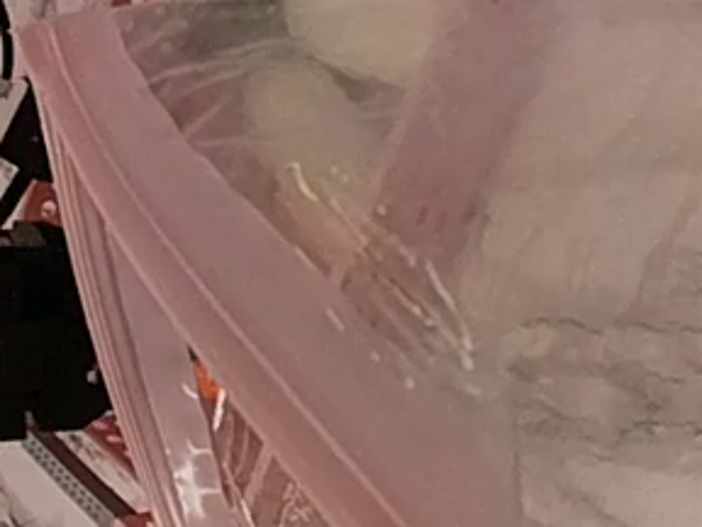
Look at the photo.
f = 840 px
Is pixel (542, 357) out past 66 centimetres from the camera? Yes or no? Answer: No.
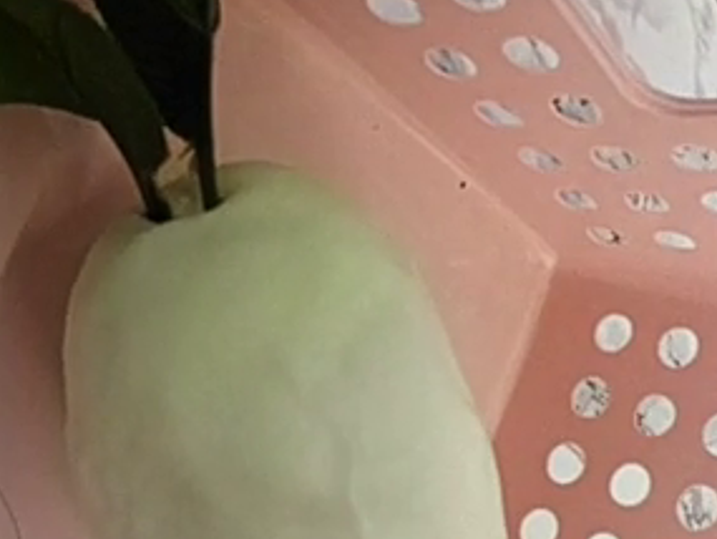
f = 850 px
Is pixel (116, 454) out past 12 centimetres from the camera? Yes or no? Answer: No.
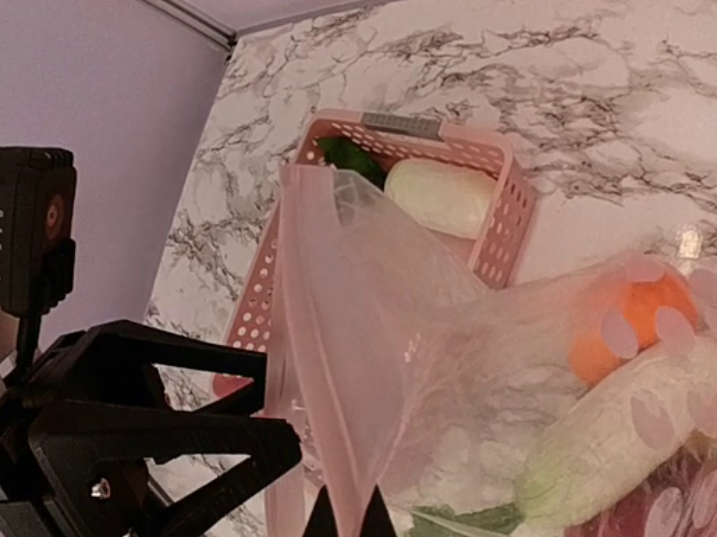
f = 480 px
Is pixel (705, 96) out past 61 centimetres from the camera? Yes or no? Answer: No.
